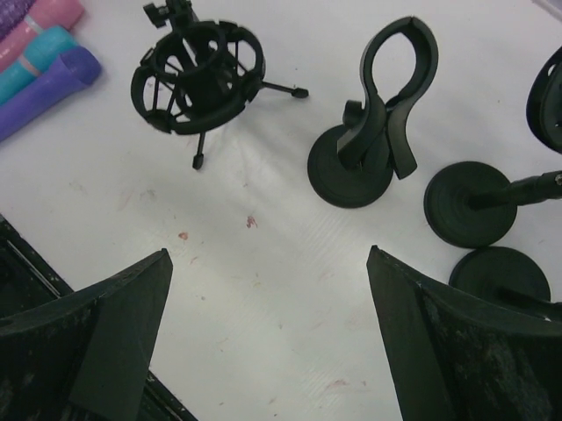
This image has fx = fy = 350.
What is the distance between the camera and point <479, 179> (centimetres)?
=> 42.6
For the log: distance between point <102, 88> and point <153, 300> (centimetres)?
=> 46.7
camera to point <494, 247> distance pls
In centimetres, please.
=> 42.1
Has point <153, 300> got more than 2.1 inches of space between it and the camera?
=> Yes
